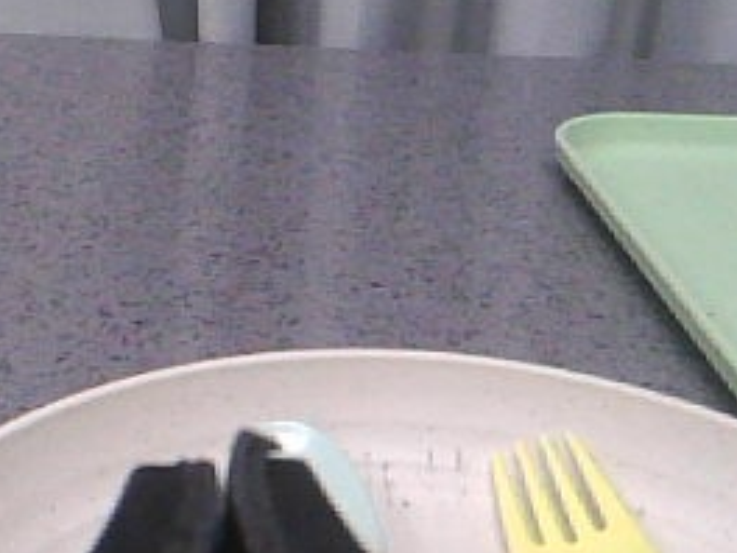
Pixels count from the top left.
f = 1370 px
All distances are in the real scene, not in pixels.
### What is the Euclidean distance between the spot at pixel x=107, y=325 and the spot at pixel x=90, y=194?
roughly 9.7 cm

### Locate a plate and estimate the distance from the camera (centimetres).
x=20, y=523, 24.5 cm

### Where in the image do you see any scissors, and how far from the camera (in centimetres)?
scissors not found

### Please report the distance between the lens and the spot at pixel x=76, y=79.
roughly 55.6 cm

